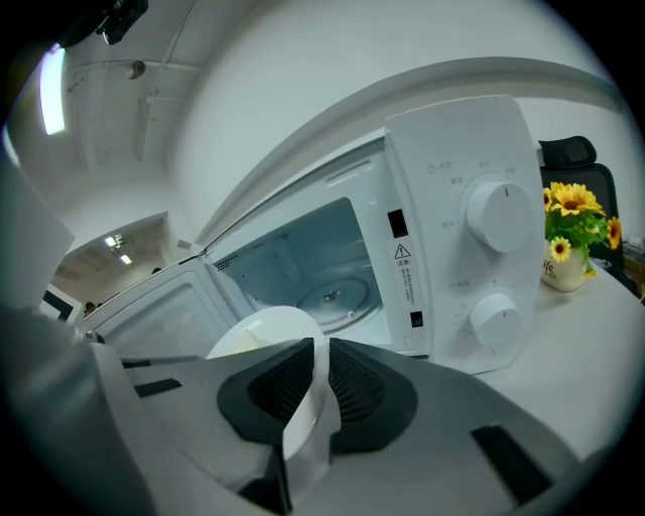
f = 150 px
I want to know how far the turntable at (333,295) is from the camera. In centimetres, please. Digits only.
34.2

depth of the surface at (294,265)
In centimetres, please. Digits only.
49.2

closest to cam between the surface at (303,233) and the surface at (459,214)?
surface at (459,214)

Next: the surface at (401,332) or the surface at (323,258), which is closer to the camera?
surface at (401,332)

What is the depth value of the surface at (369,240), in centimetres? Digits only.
13.2

